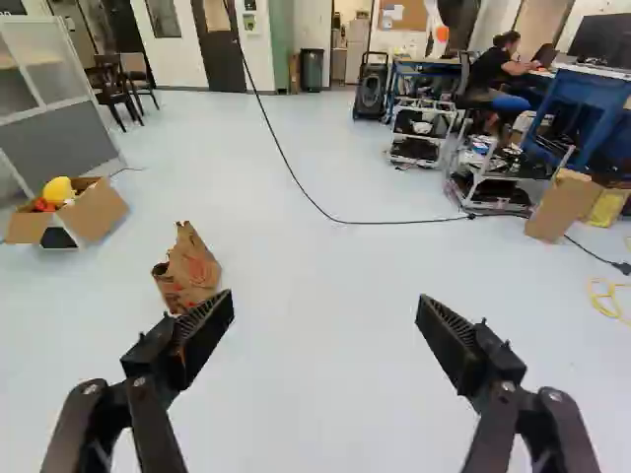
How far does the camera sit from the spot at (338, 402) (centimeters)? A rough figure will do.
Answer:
about 88 centimeters
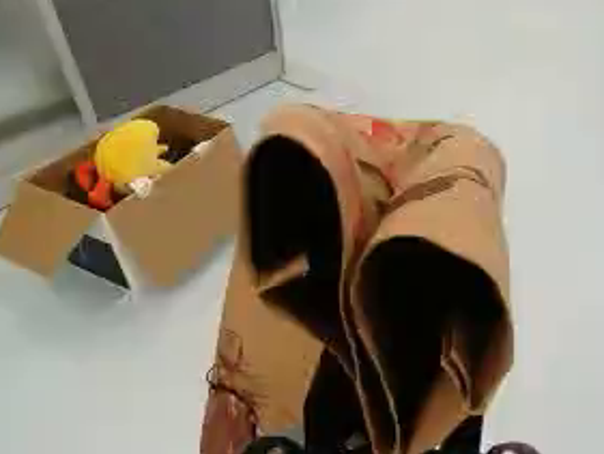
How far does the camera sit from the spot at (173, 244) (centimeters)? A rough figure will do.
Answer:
about 141 centimeters
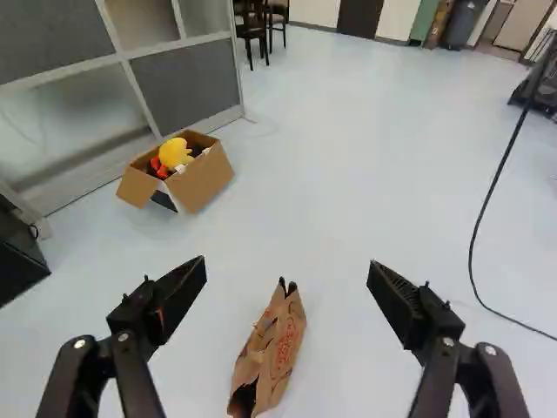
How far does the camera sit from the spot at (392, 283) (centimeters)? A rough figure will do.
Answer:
about 14 centimeters
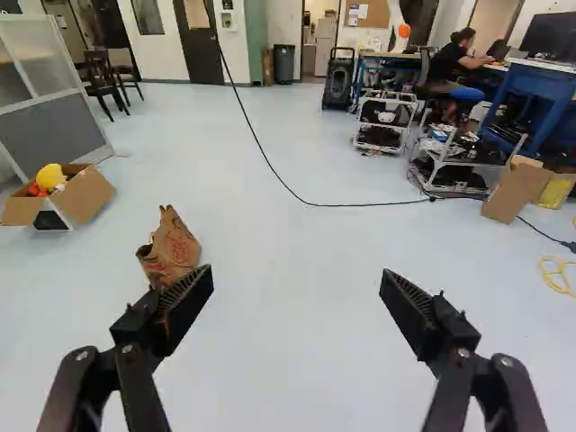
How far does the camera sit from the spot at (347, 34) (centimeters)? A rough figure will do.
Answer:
about 539 centimeters
